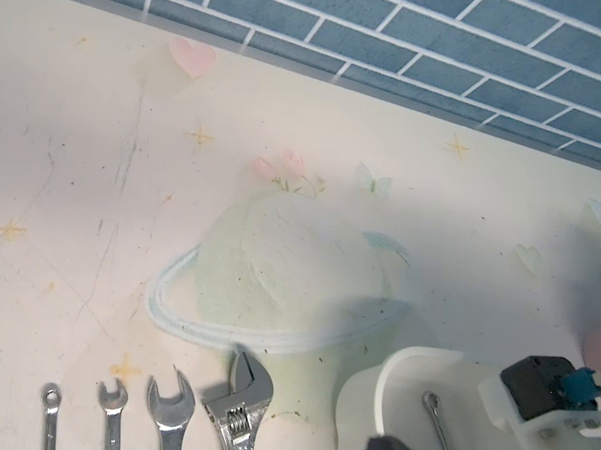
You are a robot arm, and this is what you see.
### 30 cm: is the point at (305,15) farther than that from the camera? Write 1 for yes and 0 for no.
1

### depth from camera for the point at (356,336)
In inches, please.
16.7 in.

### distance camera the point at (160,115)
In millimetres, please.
400 mm.

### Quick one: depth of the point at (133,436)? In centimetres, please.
29.7 cm.

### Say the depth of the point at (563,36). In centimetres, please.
55.6 cm.

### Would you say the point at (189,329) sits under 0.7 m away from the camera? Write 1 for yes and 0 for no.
1

